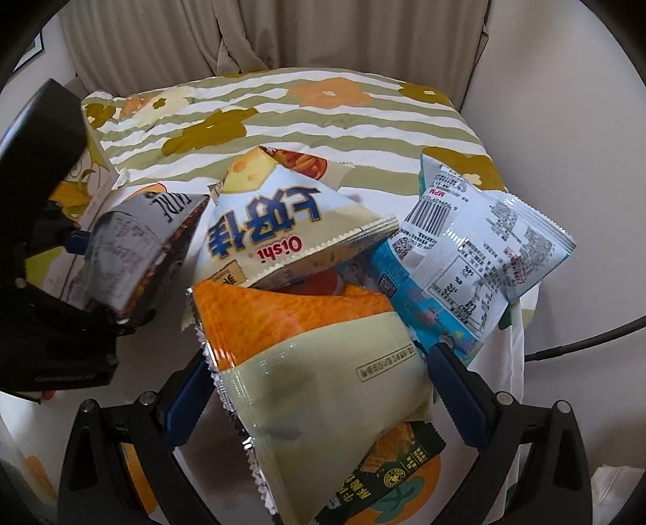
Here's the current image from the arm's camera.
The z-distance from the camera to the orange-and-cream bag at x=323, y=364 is 81 millimeters.
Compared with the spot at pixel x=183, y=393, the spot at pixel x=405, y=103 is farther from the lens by 569 millimeters.
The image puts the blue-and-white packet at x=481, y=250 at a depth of 99 millimeters.
